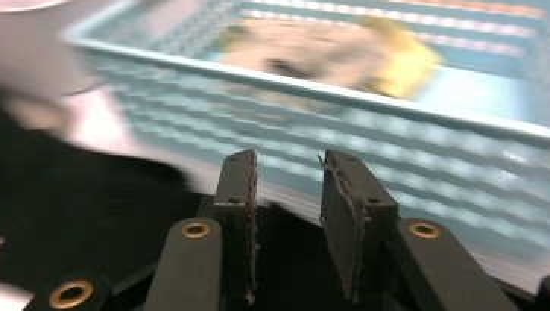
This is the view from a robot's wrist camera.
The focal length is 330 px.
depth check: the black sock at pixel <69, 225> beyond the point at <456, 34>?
no
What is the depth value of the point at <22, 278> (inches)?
6.5 inches
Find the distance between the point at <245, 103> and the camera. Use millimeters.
168 millimeters
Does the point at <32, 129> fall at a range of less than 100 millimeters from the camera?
no
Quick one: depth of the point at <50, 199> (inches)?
7.7 inches
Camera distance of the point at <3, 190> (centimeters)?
19.8 centimeters
